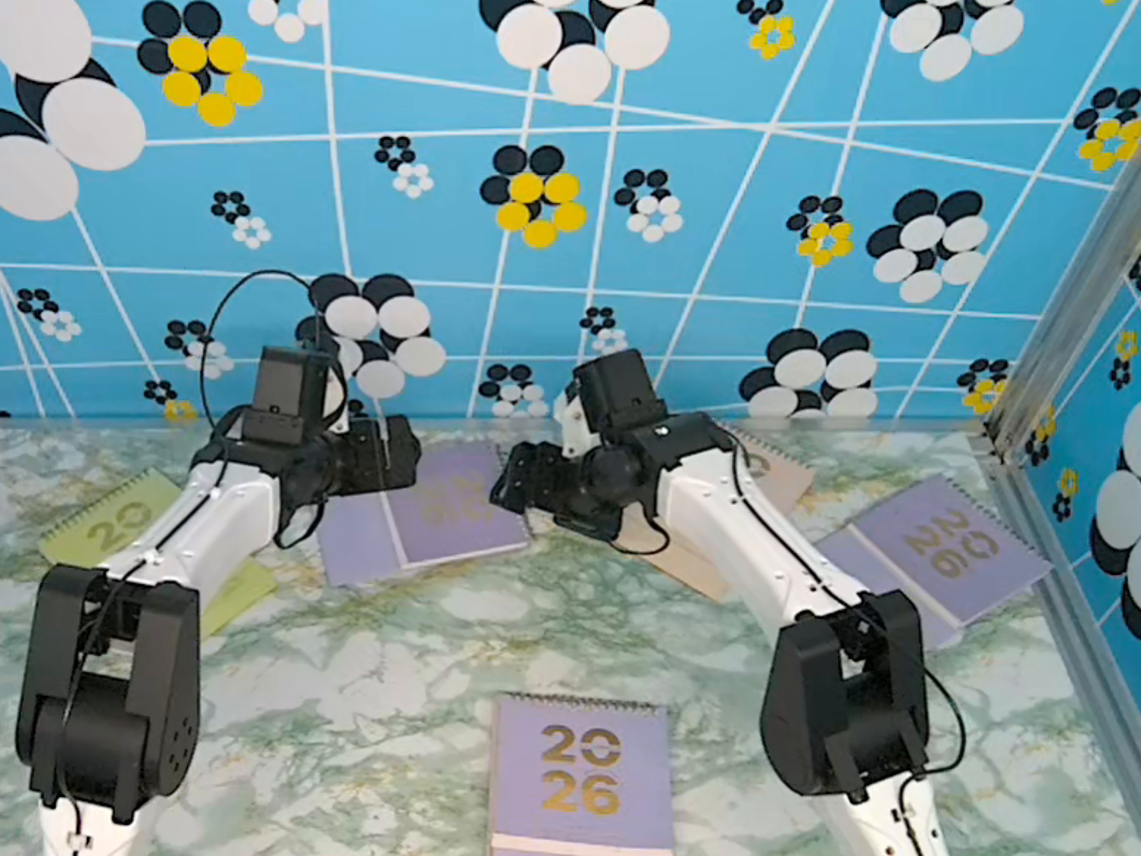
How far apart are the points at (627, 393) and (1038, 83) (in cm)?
47.4
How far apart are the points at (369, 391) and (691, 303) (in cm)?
36.9
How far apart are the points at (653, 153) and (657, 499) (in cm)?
37.3
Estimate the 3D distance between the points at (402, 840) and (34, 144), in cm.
71.2
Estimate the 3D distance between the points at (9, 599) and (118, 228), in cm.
38.6
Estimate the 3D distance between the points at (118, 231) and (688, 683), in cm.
70.9
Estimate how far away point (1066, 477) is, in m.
1.17
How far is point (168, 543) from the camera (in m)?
0.68
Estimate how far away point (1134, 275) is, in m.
1.06
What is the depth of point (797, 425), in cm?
125.7
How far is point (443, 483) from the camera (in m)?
1.16
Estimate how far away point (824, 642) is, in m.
0.68
